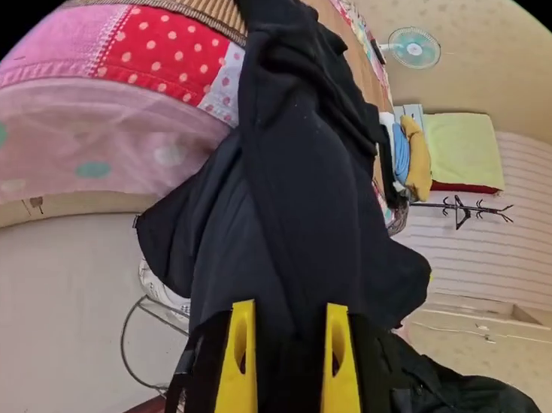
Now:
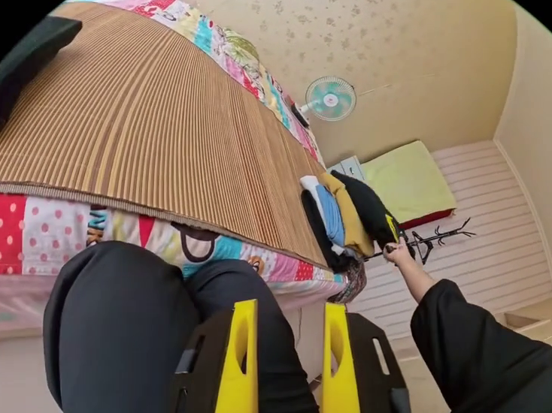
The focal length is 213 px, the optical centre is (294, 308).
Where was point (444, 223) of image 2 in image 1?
[487, 199]
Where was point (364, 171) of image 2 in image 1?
[425, 121]
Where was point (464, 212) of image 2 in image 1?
[509, 198]
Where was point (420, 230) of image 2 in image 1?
[463, 196]
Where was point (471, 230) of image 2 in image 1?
[510, 216]
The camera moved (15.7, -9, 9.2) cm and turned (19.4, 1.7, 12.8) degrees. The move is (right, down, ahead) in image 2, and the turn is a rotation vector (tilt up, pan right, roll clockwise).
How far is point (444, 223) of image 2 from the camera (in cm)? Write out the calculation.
In image 1: (487, 199)
Lens distortion: too large to triangulate
Estimated depth ≈ 224.6 cm
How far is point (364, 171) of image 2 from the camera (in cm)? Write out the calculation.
In image 1: (425, 121)
Lens distortion: too large to triangulate
Estimated depth ≈ 236.8 cm
